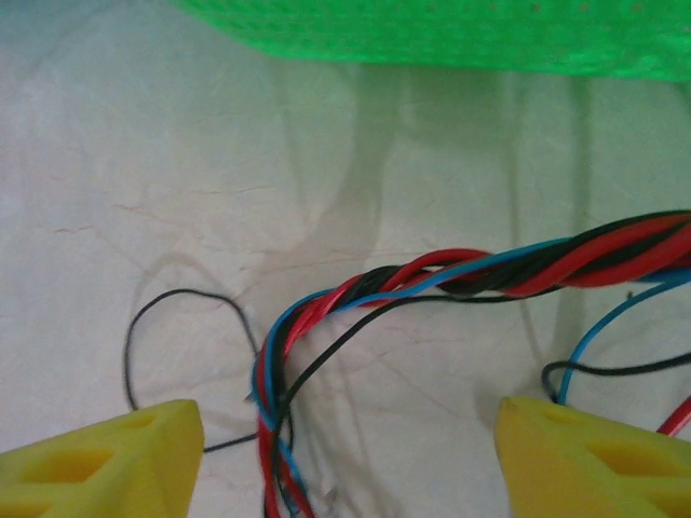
Length of the straight line joining the spot at column 601, row 241 and the spot at column 536, row 99? (in m) Reply in plain English. Answer: The spot at column 536, row 99 lies at a distance from the spot at column 601, row 241 of about 0.081 meters.
Estimate the distance from the camera to the spot at column 536, row 99. (in m) Reply in plain English. Answer: From the lens, the spot at column 536, row 99 is about 0.131 meters away.
Could you estimate how far the spot at column 263, row 86 is from the camera? (in m) Reply in plain English. Answer: The spot at column 263, row 86 has a depth from the camera of 0.173 meters.
How far is the spot at column 601, row 241 from me, looking through this camera? (in m) Reply in plain English. Answer: Relative to the camera, the spot at column 601, row 241 sits at a depth of 0.067 meters.
How far back from the lens is the spot at column 529, row 412? (in m) Reply in plain English. Answer: Looking through the camera, the spot at column 529, row 412 is about 0.080 meters away.
